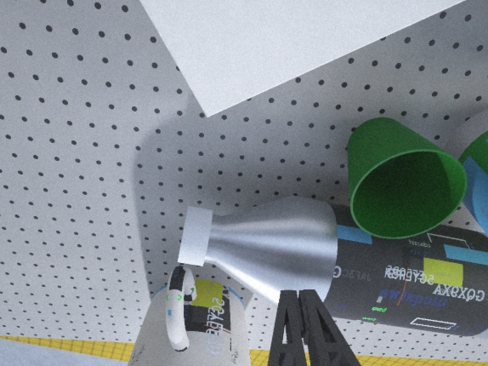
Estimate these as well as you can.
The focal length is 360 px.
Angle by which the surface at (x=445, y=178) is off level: 80 degrees
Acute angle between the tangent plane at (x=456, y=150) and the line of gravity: 0 degrees
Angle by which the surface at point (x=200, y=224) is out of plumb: 22 degrees
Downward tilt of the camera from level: 55 degrees
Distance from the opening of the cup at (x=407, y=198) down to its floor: 1.8 in
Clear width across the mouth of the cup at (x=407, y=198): 1.8 in
